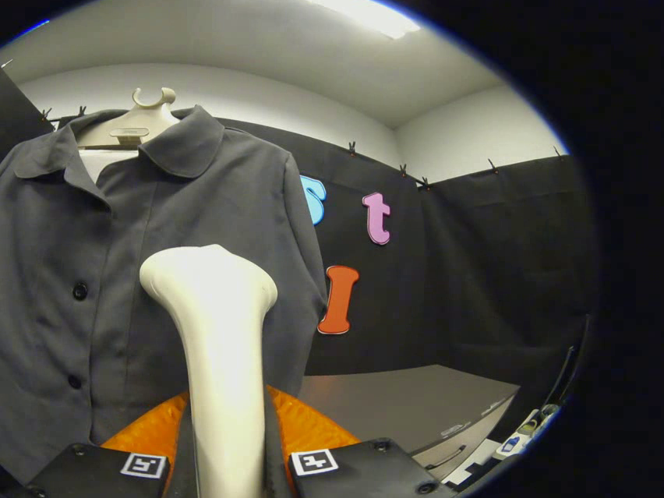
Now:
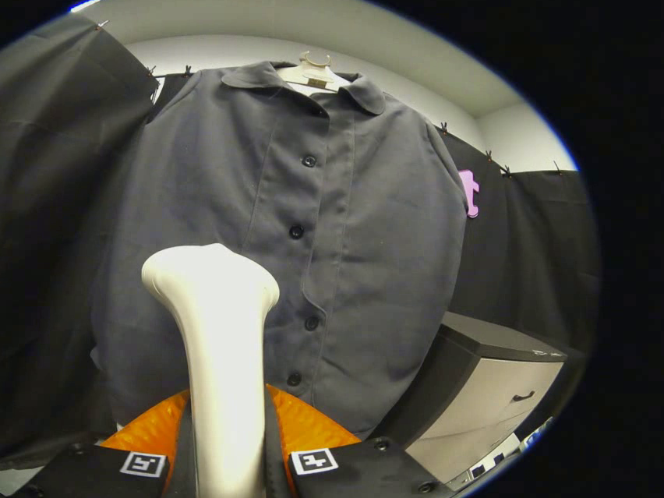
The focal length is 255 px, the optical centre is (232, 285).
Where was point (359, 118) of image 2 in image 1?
[162, 193]
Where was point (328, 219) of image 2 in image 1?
[104, 362]
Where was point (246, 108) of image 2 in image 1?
[25, 212]
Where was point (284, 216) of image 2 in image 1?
[59, 360]
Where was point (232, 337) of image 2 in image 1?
moved
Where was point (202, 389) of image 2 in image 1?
on the gripper
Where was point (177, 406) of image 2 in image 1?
on the gripper
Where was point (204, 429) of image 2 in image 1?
on the gripper
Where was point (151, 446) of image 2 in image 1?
on the gripper
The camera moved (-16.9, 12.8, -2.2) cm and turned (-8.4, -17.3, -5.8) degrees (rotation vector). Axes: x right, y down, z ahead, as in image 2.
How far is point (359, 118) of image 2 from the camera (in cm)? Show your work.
Same point in image 1: (162, 193)
Lens distortion: too large to triangulate
Depth ≈ 25.4 cm
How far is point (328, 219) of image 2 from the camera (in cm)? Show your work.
Same point in image 1: (104, 362)
Lens distortion: too large to triangulate
Depth ≈ 27.1 cm
